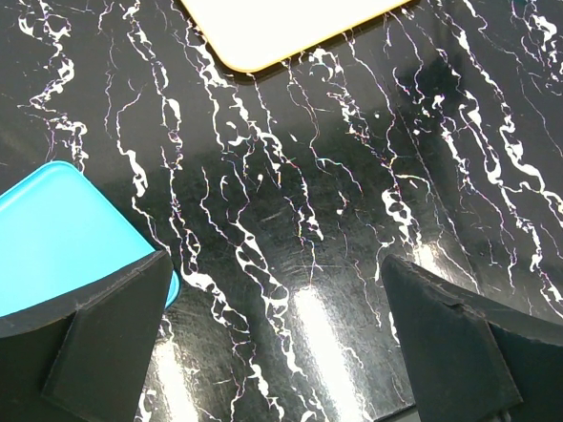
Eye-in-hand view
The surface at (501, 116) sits 0.446 meters from the camera.
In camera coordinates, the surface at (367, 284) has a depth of 0.370 meters.
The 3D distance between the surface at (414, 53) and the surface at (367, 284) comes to 0.293 meters.
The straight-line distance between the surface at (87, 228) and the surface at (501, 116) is 0.479 meters.
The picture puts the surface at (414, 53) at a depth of 0.459 meters.
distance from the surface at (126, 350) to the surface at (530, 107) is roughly 0.521 meters
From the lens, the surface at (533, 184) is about 0.423 meters away.
